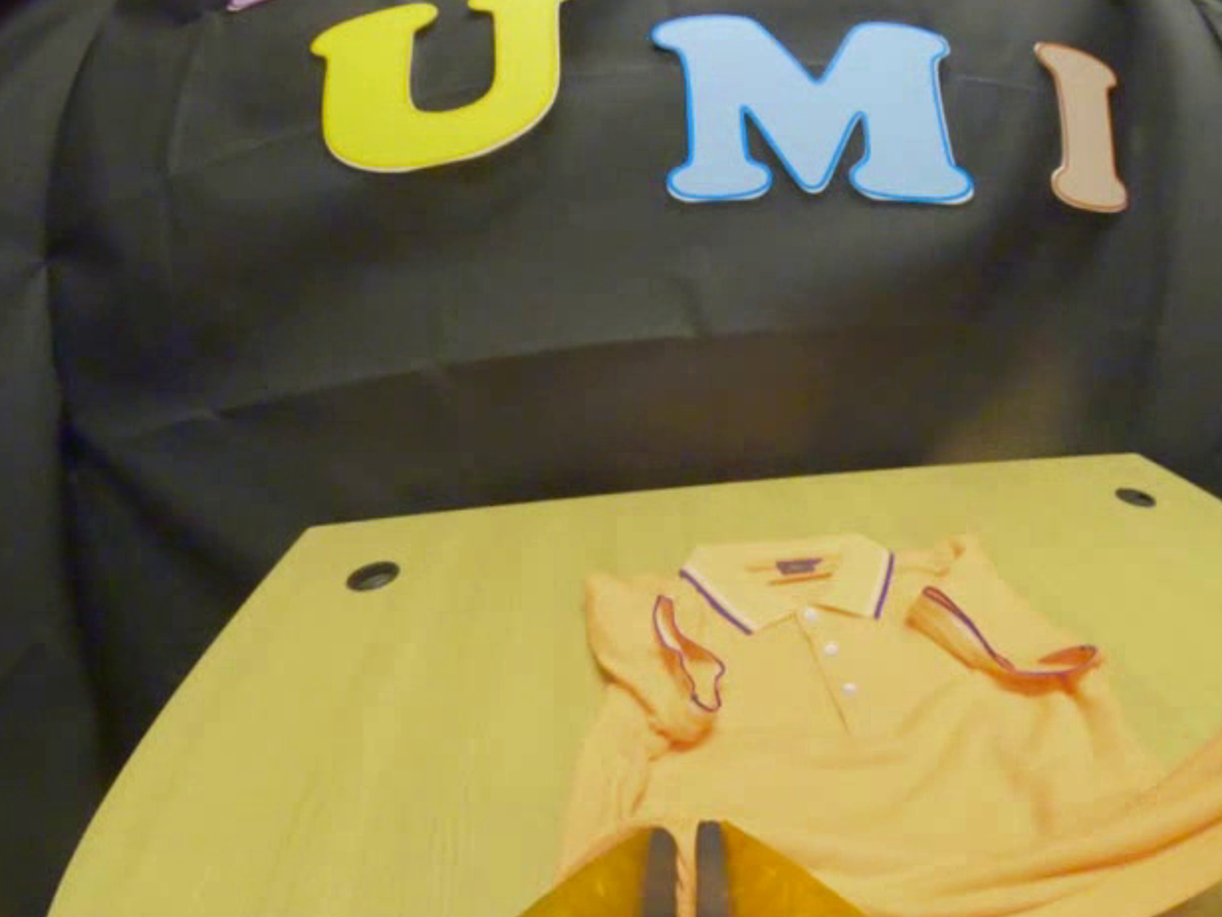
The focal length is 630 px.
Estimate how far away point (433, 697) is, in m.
0.43
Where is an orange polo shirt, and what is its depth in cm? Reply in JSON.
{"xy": [852, 703], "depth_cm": 39.2}
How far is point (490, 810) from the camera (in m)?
0.33
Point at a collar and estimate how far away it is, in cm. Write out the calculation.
Position in the image: (729, 568)
Edge pixels: (696, 591), (890, 575)
Apparent size = √((890 − 696)² + (591 − 575)²) = 195 px
Actual size ≈ 16.6 cm
Distance from the camera = focal length × actual size ÷ apparent size = 630 × 16.6 ÷ 195 = 53.6 cm
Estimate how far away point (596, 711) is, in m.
0.41
